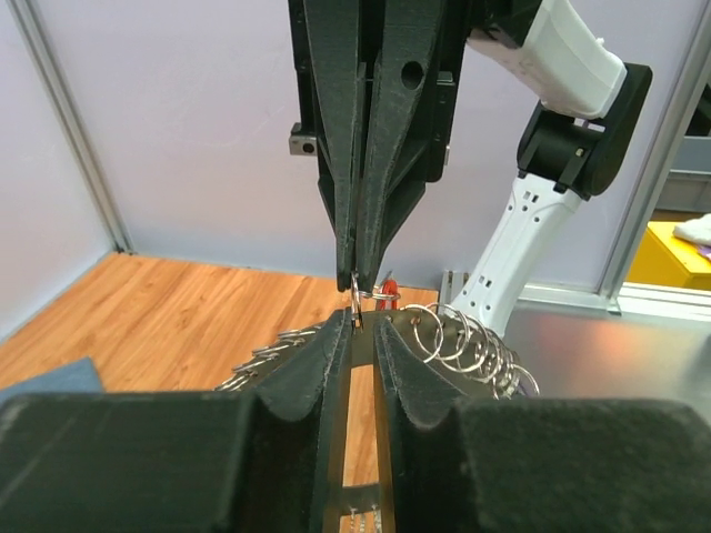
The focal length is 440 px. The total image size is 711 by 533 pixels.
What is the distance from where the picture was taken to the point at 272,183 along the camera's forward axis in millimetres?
821

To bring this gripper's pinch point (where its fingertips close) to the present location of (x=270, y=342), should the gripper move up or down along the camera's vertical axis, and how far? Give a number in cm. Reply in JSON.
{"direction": "down", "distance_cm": 10.0}

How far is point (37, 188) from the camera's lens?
0.78m

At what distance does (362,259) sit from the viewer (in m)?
0.16

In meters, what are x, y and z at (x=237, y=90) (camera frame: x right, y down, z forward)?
(-0.212, -0.304, 0.729)

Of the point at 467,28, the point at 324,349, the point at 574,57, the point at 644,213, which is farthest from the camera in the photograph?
the point at 644,213

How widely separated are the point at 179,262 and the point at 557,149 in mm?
751

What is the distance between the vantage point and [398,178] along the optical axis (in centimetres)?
17.0

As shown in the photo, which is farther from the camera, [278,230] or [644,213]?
[278,230]

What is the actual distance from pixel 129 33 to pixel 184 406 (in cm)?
87.1

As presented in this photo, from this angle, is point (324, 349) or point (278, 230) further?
point (278, 230)

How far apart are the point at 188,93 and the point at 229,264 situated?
365mm

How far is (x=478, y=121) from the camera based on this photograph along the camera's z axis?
68.0cm

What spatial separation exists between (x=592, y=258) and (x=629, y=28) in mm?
362

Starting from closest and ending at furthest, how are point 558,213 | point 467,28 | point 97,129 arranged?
point 467,28, point 558,213, point 97,129

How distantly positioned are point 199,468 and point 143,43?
2.834ft

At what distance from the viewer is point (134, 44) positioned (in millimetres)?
720

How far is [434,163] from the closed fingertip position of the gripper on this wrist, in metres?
0.10

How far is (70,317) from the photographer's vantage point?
77.5 centimetres

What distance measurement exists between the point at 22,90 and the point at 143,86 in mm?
197

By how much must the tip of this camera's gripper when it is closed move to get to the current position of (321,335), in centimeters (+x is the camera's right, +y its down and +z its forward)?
(-1.0, -0.1, -3.2)

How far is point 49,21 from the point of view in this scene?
72.7 cm

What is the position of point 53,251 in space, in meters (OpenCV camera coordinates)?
(-0.596, -0.037, 0.829)

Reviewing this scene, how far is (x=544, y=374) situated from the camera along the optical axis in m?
0.65

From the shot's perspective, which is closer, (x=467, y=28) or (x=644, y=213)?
(x=467, y=28)

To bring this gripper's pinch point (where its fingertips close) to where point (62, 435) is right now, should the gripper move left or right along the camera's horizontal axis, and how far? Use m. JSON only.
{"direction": "left", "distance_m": 0.022}

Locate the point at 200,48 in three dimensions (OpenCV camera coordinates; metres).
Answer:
(-0.264, -0.362, 0.700)
